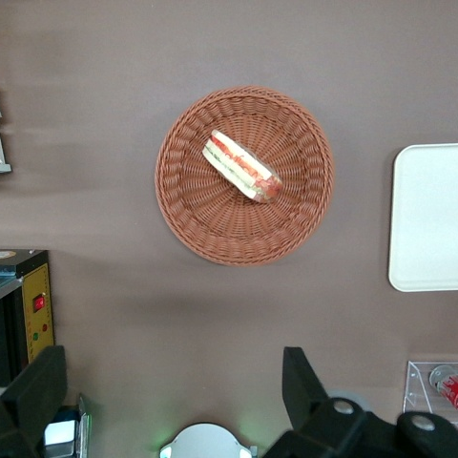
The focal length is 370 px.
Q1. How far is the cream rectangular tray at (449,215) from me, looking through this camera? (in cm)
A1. Roughly 66.0 centimetres from the viewpoint.

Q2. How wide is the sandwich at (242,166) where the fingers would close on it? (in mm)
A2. roughly 52 millimetres

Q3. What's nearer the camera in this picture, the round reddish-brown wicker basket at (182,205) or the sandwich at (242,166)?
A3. Pretty sure it's the sandwich.

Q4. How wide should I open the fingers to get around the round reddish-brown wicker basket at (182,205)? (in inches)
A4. That'd be about 11.5 inches.

